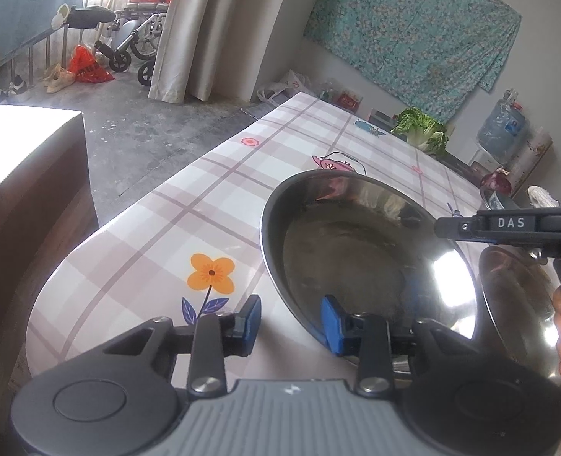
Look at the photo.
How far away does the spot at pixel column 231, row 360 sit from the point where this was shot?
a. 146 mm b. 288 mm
a

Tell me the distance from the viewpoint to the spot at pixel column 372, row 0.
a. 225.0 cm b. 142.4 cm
b

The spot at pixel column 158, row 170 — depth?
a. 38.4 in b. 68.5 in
a

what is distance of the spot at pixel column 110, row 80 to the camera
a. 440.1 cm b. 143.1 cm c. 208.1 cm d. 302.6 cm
b

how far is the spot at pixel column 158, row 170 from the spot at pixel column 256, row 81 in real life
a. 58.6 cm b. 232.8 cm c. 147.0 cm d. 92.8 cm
d

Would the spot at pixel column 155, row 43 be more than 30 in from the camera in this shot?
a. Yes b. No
a

